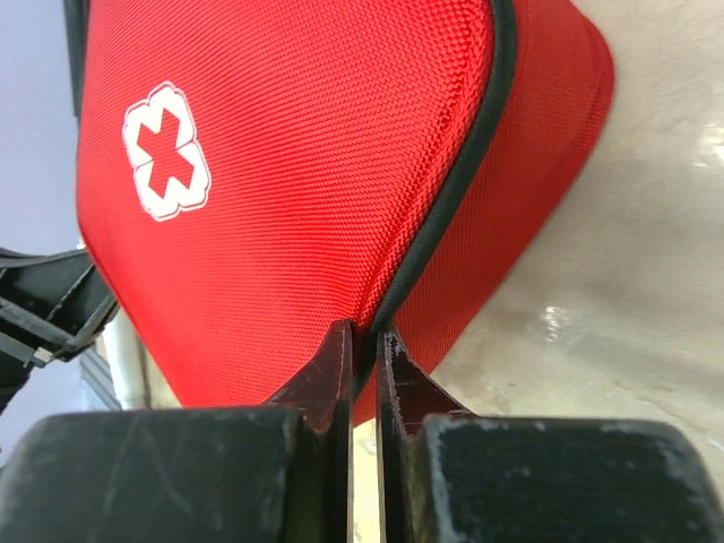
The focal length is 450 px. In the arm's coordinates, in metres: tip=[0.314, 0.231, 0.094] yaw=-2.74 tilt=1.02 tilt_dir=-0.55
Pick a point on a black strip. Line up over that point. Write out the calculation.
Black strip: at (473, 152)
Going straight down, the gripper lands at: (465, 307)
Offset right in the picture ≈ 0.048 m
Offset up in the picture ≈ 0.051 m
Picture right, in the arm's axes = (cos(yaw), sin(yaw)) = (cos(-2.74), sin(-2.74)) = (-0.920, -0.391)
Picture up, in the arm's axes = (-sin(yaw), cos(yaw)) = (0.391, -0.920)
Move = offset right × picture right + offset up × picture up = 0.048 × (-0.920, -0.391) + 0.051 × (0.391, -0.920) = (-0.024, -0.066) m
Target = tip + move = (0.314, 0.231) + (-0.024, -0.066) = (0.290, 0.165) m
Distance to move = √((-0.024)² + (-0.066)²) = 0.070 m
Lined up before the move (within 0.02 m)? 0.070 ≥ 0.02, so no
